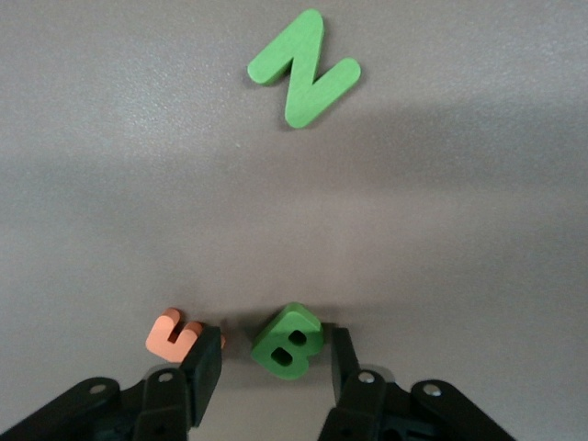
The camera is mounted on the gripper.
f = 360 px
[request] how much left or right till im lined up with the green zigzag letter
Reply in plain English.
[reply] The side offset from the fingertips to the green zigzag letter works out to 10 millimetres to the right.
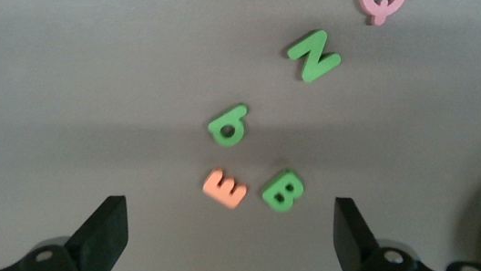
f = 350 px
[request] how much left or right till im lined up with the small green letter near (226, 130)
Reply in plain English.
[reply] The side offset from the fingertips to the small green letter near (226, 130) works out to 10 millimetres to the left.
